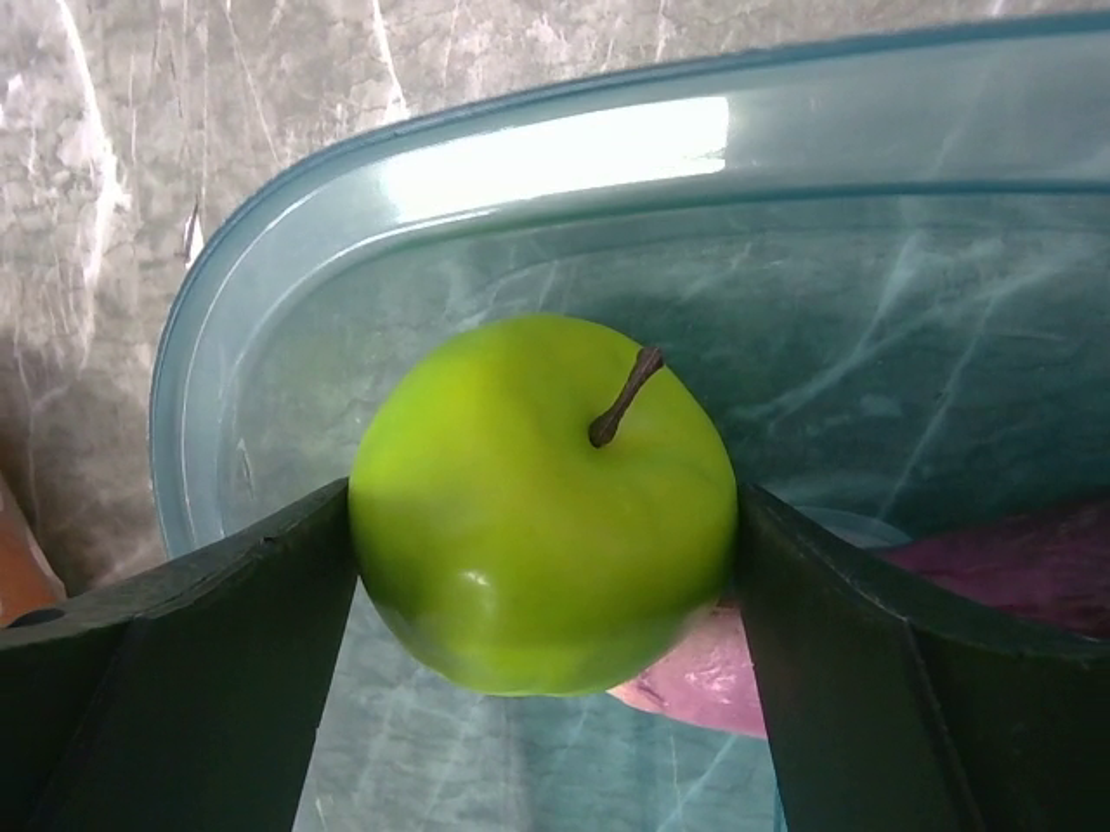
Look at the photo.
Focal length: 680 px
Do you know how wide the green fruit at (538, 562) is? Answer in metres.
0.072
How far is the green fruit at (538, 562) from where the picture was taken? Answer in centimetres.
10.8
